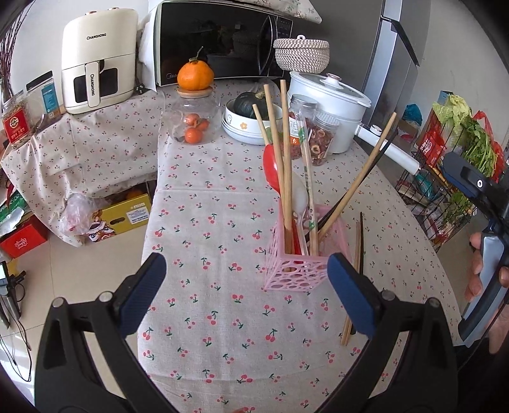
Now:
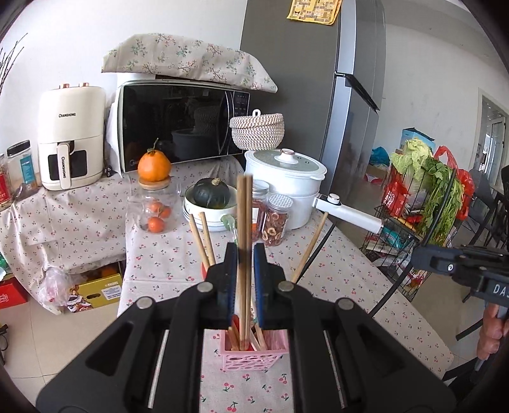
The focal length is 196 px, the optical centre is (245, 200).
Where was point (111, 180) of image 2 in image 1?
[143, 97]
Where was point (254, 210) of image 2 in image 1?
[300, 123]
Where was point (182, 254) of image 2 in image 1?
[221, 164]
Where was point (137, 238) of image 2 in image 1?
[172, 150]
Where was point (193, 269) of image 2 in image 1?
[234, 178]
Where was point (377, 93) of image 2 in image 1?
[418, 50]
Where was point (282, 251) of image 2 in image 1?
[324, 172]
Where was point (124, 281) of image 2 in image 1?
[157, 192]
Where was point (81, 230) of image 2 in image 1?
[109, 150]
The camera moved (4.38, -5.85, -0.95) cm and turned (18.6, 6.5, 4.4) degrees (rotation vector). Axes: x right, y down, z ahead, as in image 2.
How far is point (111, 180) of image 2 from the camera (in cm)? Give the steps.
In image 1: (143, 97)
Lens distortion: too large to triangulate
Depth ≈ 48.2 cm
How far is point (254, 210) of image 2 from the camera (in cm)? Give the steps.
In image 1: (300, 123)
Lens distortion: too large to triangulate
Depth ≈ 43.7 cm
